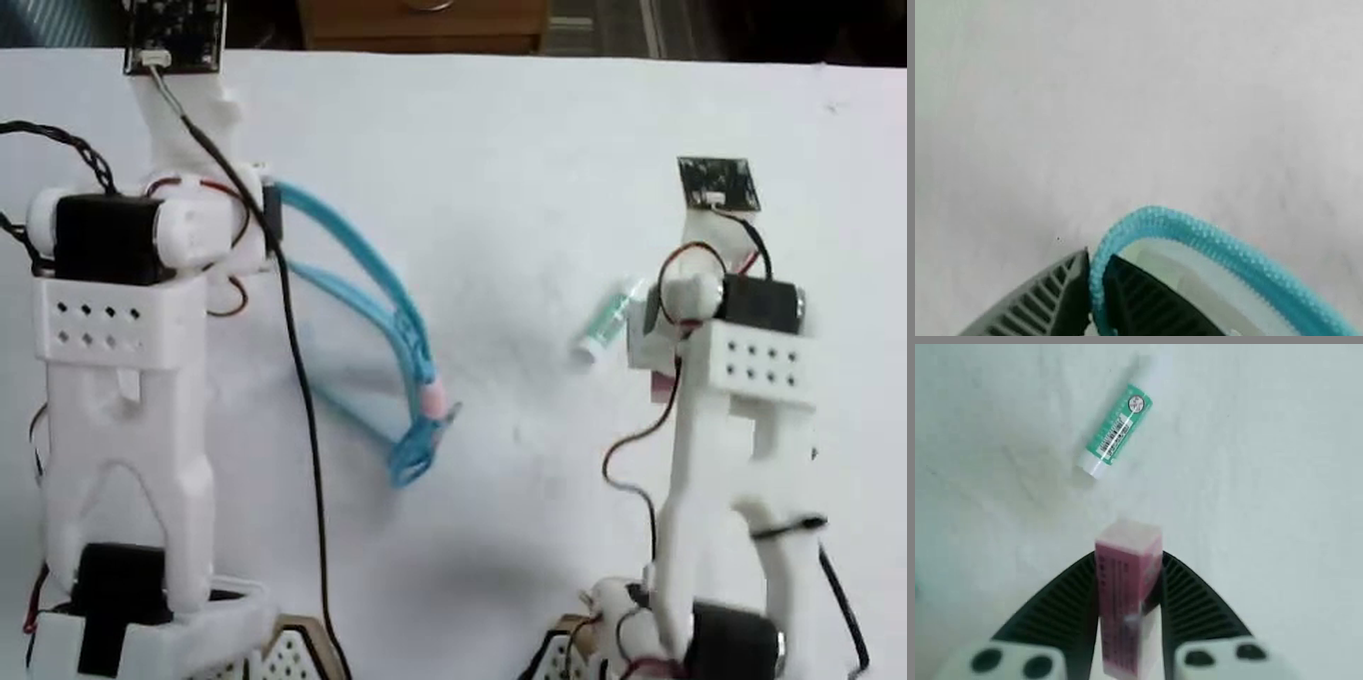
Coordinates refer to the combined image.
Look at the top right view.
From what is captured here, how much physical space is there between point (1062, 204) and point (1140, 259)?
0.067m

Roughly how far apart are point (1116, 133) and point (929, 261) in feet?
0.477

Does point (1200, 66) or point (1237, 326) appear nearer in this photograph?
point (1237, 326)

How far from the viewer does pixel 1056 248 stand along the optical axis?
30.3 cm

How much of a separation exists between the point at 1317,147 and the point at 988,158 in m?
0.222

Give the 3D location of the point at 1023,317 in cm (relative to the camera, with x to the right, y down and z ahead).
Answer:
(-2.4, 3.1, 9.8)

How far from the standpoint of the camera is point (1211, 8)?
34.0 centimetres

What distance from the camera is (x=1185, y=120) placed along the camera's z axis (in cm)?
32.4

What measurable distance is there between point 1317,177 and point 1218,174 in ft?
0.220

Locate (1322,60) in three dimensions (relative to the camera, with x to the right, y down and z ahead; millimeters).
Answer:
(129, -76, 340)

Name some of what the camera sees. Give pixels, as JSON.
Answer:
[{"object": "blue pouch", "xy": [1252, 261]}]

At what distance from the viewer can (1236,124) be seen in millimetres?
326

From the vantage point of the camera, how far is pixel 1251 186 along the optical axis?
0.320 m

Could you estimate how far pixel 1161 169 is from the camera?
317mm

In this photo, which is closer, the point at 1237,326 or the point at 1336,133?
the point at 1237,326

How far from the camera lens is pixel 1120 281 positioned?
4.66 inches

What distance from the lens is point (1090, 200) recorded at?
31.0cm
